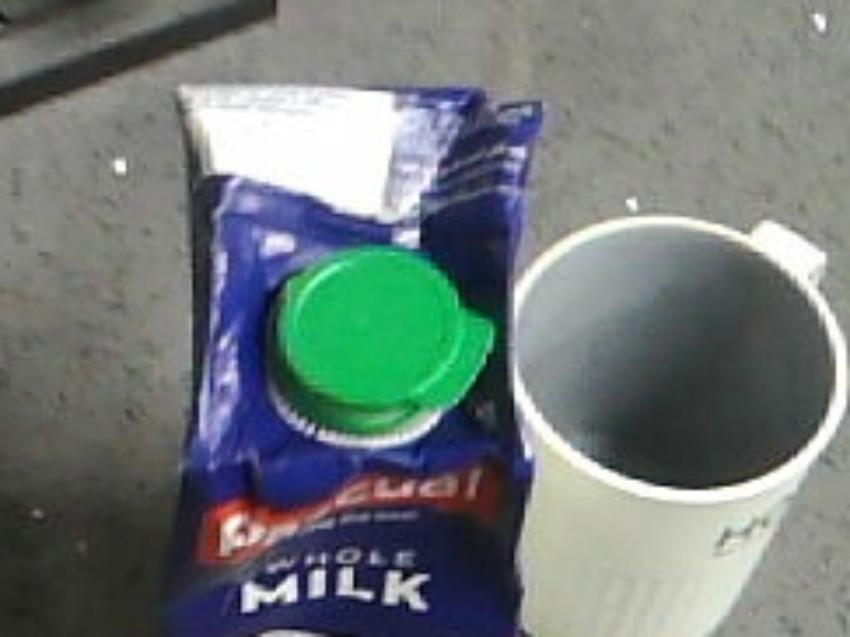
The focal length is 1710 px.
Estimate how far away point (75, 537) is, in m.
0.479
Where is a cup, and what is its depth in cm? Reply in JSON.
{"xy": [673, 435], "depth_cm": 48.2}
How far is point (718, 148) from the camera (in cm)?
56.5
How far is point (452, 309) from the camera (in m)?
0.296
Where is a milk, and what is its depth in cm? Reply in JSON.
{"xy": [341, 505], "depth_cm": 30.7}
